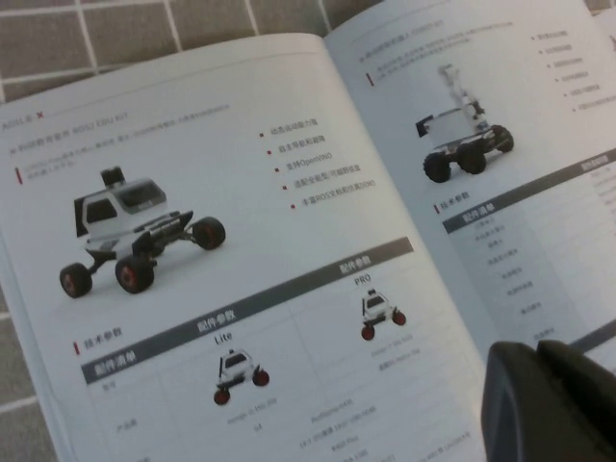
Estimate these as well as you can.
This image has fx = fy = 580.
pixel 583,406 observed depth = 88 mm
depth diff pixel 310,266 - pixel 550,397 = 222 mm
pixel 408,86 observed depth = 353 mm
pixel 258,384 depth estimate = 283 mm
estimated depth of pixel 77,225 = 293 mm
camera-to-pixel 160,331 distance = 282 mm
